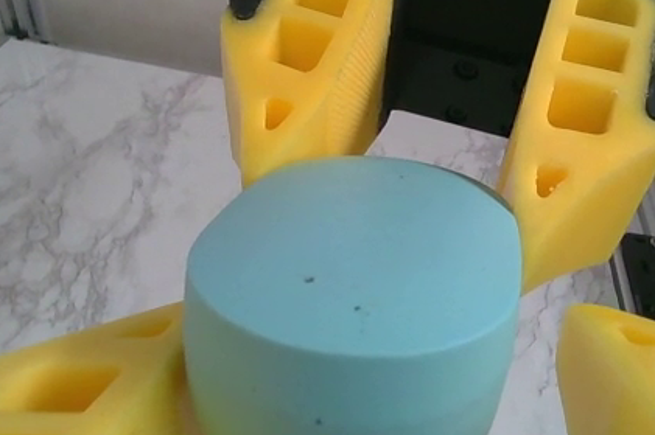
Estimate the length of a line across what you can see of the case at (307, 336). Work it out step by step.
Actual span ≈ 3.4 cm
Edges: (184, 336), (514, 336)
Apparent span = 514 - 184 = 330 px
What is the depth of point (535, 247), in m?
0.09
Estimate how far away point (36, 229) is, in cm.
52.8
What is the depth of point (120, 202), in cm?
56.6
